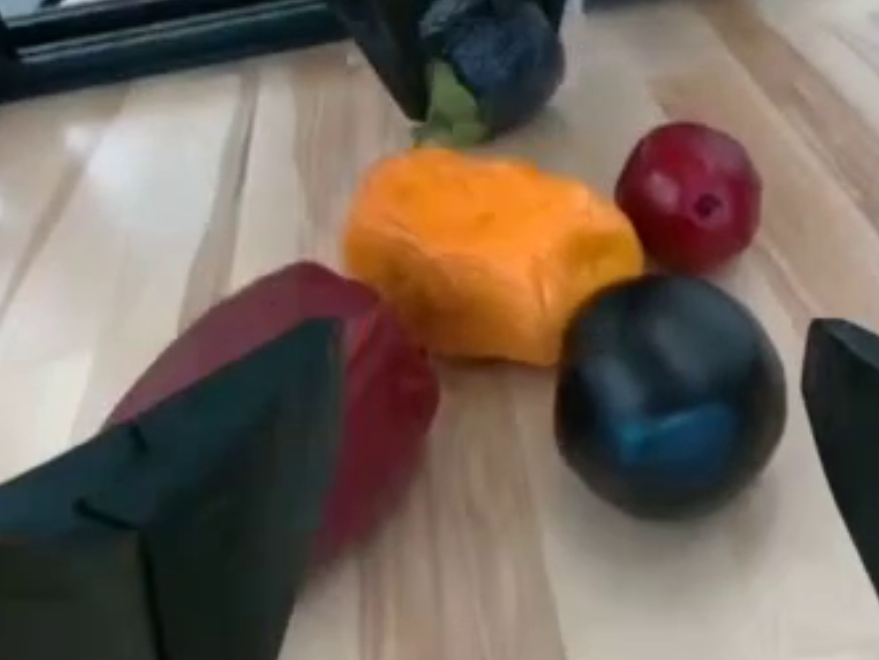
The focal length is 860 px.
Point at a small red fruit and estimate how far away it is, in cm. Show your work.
Position in the image: (689, 194)
Edges: (655, 128), (728, 260)
Span in the image = sqrt((728 - 655)**2 + (260 - 128)**2) = 151 px
Real span ~ 4.7 cm
Depth = focal length * real span / span in the image = 860 * 4.7 / 151 = 26.8 cm
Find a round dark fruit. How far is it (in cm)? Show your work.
Position in the image: (676, 393)
Edges: (671, 276), (671, 518)
Span in the image = 518 - 276 = 242 px
Real span ~ 5.5 cm
Depth = focal length * real span / span in the image = 860 * 5.5 / 242 = 19.5 cm
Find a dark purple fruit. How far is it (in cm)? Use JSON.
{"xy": [491, 62], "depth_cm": 33.1}
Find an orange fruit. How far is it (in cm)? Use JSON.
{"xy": [491, 255], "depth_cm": 22.6}
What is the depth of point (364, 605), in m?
0.203
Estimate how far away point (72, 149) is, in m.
0.400
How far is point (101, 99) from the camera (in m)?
0.437
